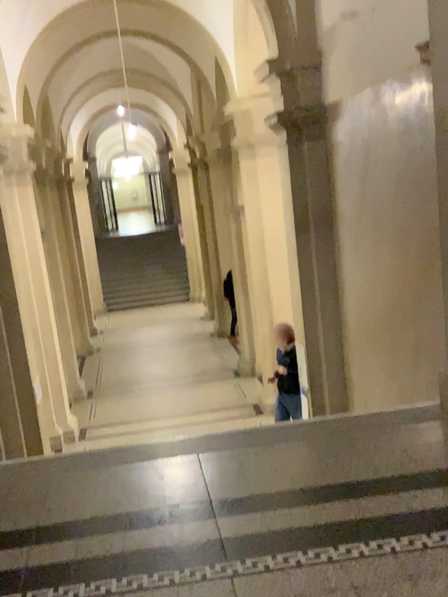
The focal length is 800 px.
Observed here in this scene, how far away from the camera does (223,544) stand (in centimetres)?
305

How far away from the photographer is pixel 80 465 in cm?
413

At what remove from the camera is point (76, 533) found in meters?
3.35

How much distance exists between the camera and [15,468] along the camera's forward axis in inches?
165

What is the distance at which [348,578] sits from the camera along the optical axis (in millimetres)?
2729

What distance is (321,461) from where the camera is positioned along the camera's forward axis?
388 centimetres

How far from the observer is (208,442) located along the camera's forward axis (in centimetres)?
421
